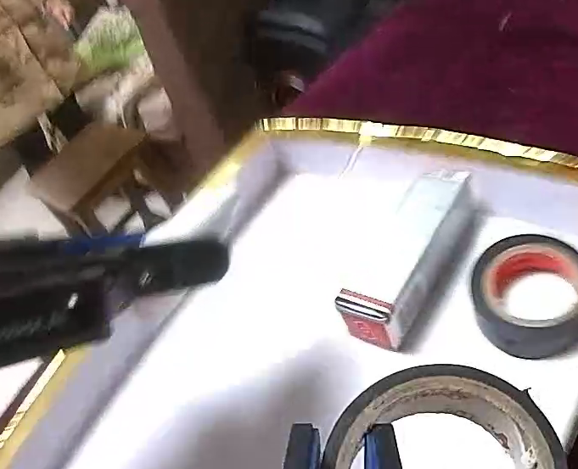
(1) Where along the depth axis is the surface at x=239, y=323, counting from the camera?
[A] 277 millimeters [B] 416 millimeters [C] 185 millimeters
Solution: A
(2) How far off is the surface at x=76, y=164 from whoever took this picture?
[A] 1838 millimeters [B] 1267 millimeters
Solution: B
(3) How far is the surface at x=299, y=380 from me, looking through this camera?
[A] 239 millimeters [B] 458 millimeters
Solution: A
(4) What's the depth to the surface at x=350, y=136?
[A] 298 millimeters [B] 441 millimeters
Solution: A
(5) Which is at a greater distance from the camera, the surface at x=40, y=191 or the surface at x=458, y=197?
[A] the surface at x=40, y=191 [B] the surface at x=458, y=197
Solution: A
(6) Looking at this photo, what's the depth of the surface at x=94, y=44?
[A] 2144 millimeters [B] 459 millimeters [C] 992 millimeters [D] 4636 millimeters
Solution: A
